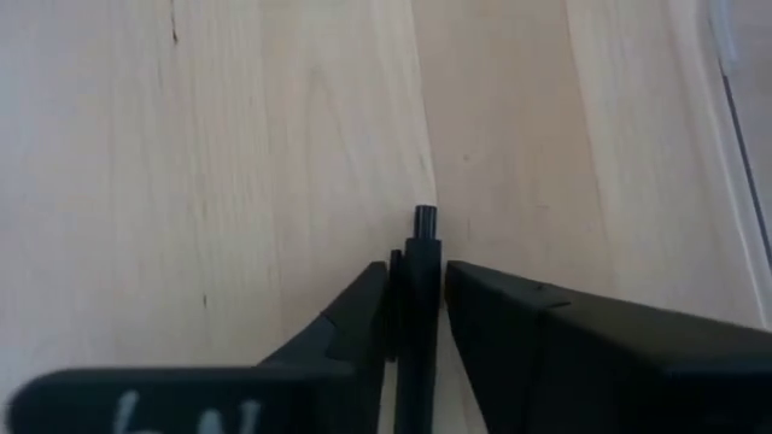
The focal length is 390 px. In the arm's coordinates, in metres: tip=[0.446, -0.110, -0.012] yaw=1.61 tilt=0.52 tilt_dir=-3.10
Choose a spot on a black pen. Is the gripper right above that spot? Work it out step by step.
Black pen: at (422, 258)
Where the gripper would land: (421, 284)
Gap right in the picture ≈ 0.000 m
Gap up in the picture ≈ 0.006 m
Picture right, in the arm's axes = (cos(yaw), sin(yaw)) = (cos(1.61), sin(1.61)) = (-0.039, 0.999)
Picture up, in the arm's axes = (-sin(yaw), cos(yaw)) = (-0.999, -0.039)
Move = gap right * picture right + gap up * picture up = 0.000 * (-0.039, 0.999) + 0.006 * (-0.999, -0.039) = (-0.006, 0.000) m
Target = tip + move = (0.446, -0.110) + (-0.006, 0.000) = (0.440, -0.110) m
Length of the move = sqrt((-0.006)^2 + 0.000^2) = 0.006 m
Lined up (within 0.02 m)? 0.006 < 0.02, so yes
